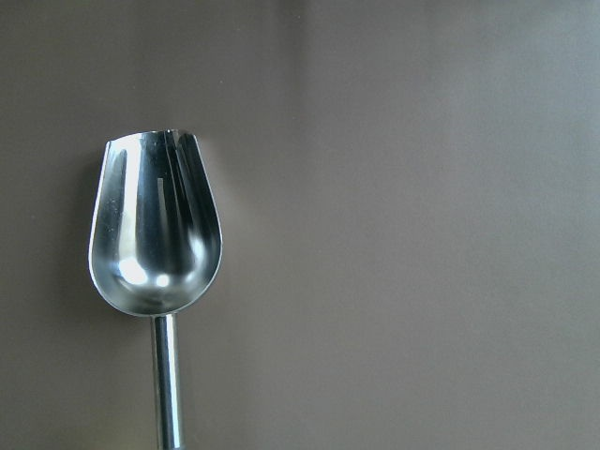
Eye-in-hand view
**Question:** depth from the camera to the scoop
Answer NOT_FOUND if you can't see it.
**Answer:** Close to 13.1 inches.

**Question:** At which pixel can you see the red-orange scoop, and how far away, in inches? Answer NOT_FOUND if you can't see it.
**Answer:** NOT_FOUND

